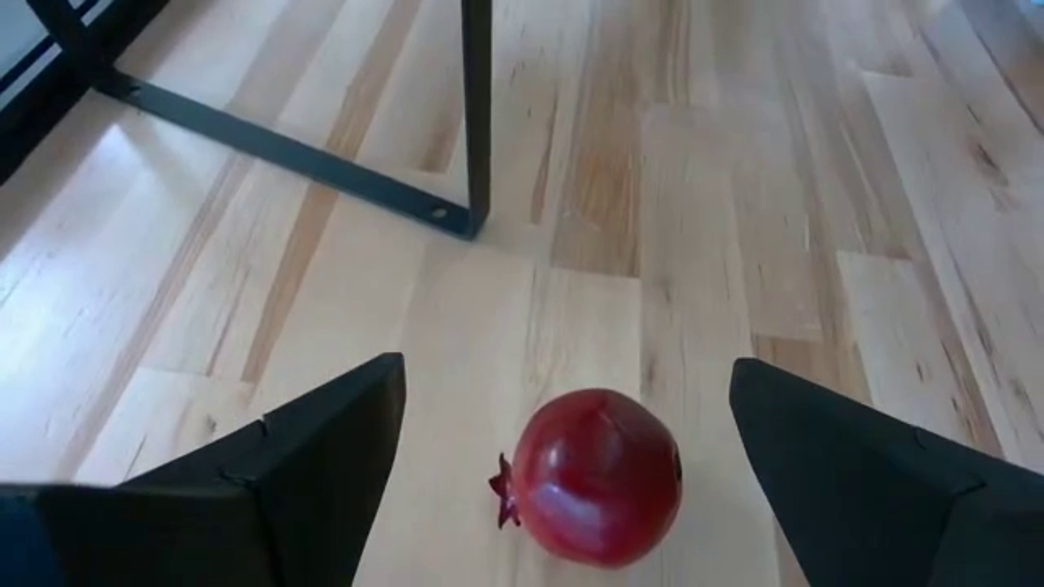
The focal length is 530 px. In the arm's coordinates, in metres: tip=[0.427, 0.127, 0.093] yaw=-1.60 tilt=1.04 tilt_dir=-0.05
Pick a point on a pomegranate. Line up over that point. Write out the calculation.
Pomegranate: pixel (596, 476)
Where the gripper would land: (561, 458)
Offset right in the picture ≈ 0.009 m
Offset up in the picture ≈ -0.005 m
Picture right, in the arm's axes = (cos(yaw), sin(yaw)) = (cos(-1.60), sin(-1.60)) = (-0.029, -1.000)
Picture up, in the arm's axes = (-sin(yaw), cos(yaw)) = (1.000, -0.029)
Move = offset right × picture right + offset up × picture up = 0.009 × (-0.029, -1.000) + (-0.005) × (1.000, -0.029) = (-0.005, -0.009) m
New position = tip + move = (0.427, 0.127) + (-0.005, -0.009) = (0.422, 0.118) m
Length of the move = √((-0.005)² + (-0.009)²) = 0.010 m
Already lined up (within 0.02 m)? 0.010 < 0.02, so yes
